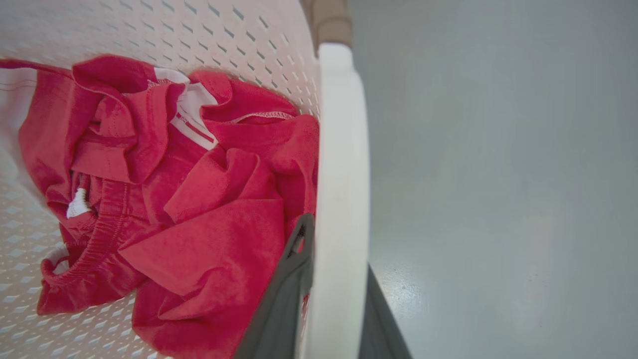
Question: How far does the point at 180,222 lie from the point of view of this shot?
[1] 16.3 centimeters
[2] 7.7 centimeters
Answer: [1]

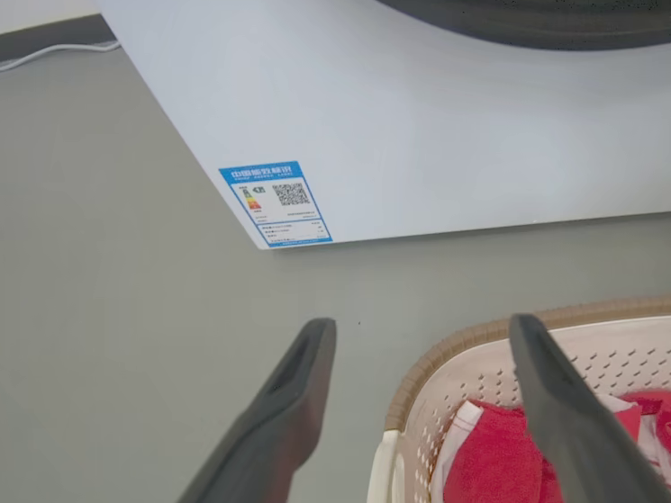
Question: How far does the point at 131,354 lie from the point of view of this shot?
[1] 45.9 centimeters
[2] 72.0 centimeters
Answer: [1]

